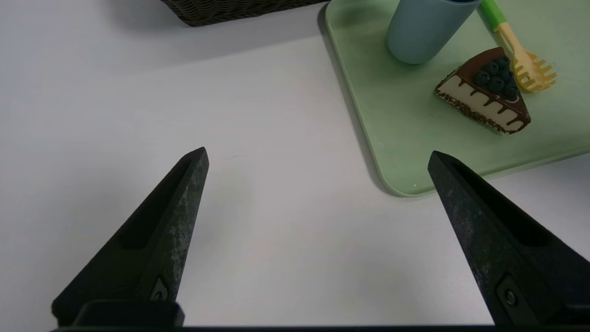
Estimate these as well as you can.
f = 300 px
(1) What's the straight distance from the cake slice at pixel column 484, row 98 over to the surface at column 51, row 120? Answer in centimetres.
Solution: 47.2 cm
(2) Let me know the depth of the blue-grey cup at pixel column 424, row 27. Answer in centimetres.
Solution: 29.8 cm
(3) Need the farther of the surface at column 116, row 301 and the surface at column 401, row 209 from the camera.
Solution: the surface at column 401, row 209
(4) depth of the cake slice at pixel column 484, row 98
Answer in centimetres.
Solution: 31.2 cm
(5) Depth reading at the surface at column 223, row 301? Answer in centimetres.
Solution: 28.3 cm
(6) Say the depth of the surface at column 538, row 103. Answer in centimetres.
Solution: 35.5 cm
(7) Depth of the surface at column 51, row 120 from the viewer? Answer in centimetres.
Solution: 32.7 cm
